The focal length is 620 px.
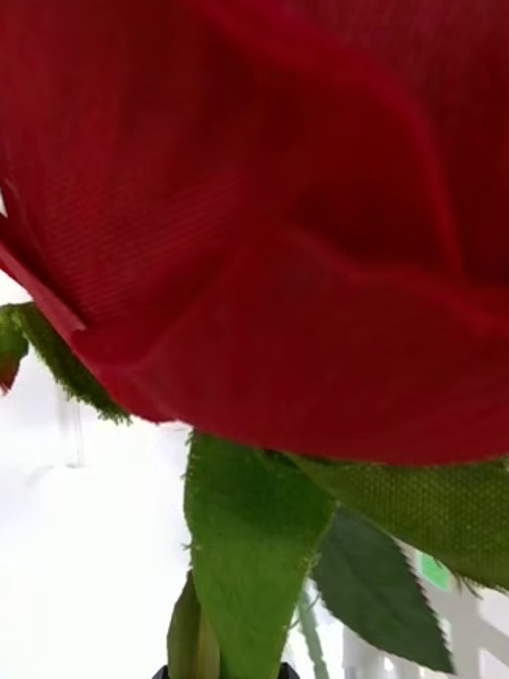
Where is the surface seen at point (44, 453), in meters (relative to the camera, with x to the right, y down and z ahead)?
(-0.080, 0.043, 0.228)

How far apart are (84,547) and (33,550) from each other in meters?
0.019

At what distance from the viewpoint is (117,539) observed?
23.7 cm

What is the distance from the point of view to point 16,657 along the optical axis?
22.9cm

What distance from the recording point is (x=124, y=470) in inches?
9.30

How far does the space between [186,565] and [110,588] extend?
3.1 centimetres

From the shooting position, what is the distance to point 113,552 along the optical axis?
23.7 cm

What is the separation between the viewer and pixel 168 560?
0.243m

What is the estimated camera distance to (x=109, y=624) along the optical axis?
23.8cm

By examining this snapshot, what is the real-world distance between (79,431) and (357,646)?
0.151 m

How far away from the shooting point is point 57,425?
22.9 cm

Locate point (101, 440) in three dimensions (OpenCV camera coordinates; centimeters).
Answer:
(-5.9, 3.9, 23.3)

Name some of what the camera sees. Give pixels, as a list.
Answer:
- large red rose bloom (302, 139)

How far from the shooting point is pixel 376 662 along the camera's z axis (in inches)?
10.36
